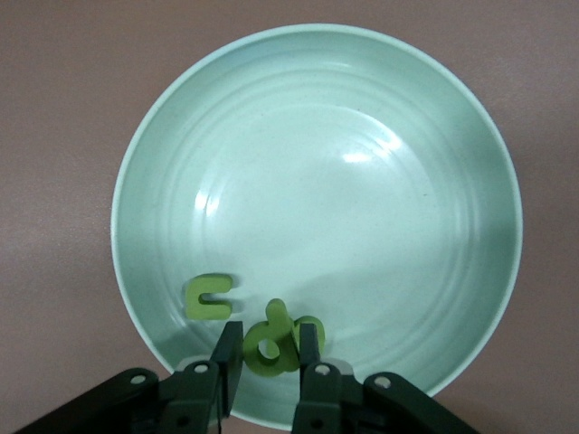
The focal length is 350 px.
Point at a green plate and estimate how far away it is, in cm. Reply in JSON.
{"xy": [318, 166], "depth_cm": 18.8}
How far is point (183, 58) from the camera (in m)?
0.187
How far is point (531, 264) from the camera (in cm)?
19.6
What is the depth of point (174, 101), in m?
0.165
